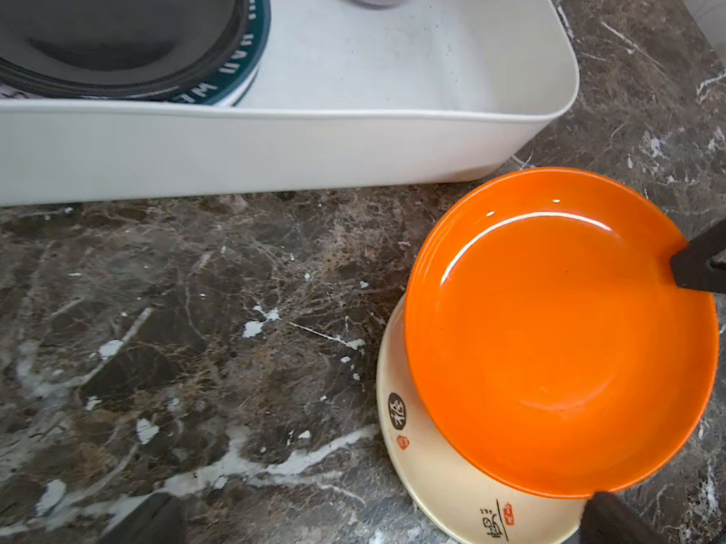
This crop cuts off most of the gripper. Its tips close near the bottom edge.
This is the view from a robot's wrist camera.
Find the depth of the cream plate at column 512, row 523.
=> Around 21.8 cm
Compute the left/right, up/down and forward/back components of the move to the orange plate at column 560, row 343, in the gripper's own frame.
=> Right by 9.7 cm, down by 3.3 cm, forward by 11.5 cm
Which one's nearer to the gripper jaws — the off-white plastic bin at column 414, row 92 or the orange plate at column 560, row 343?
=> The orange plate
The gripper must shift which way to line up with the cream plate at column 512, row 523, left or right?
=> Right
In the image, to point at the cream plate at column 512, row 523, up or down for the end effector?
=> Down
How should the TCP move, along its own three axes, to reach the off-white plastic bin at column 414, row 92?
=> Right by 3.0 cm, up by 7.1 cm, forward by 26.8 cm
